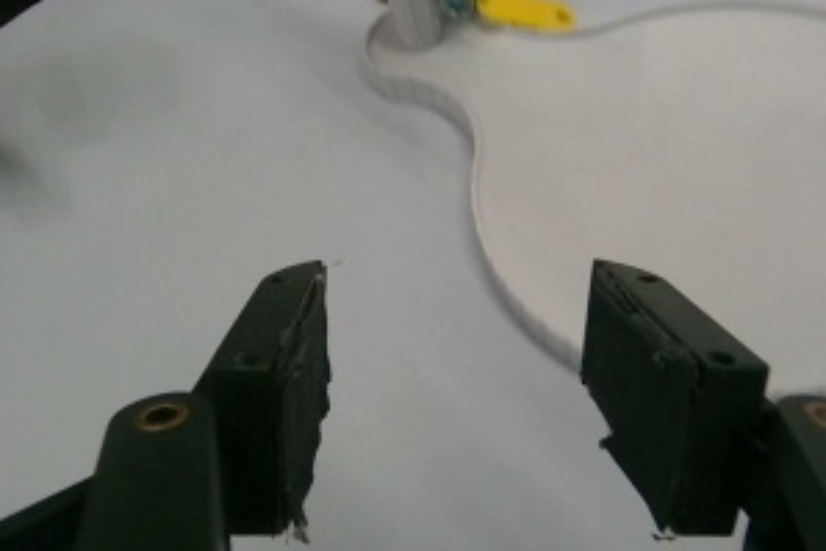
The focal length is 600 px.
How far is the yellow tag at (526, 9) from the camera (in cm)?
27.6
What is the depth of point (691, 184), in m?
0.210
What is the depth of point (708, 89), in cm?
22.9
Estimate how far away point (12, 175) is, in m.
0.339
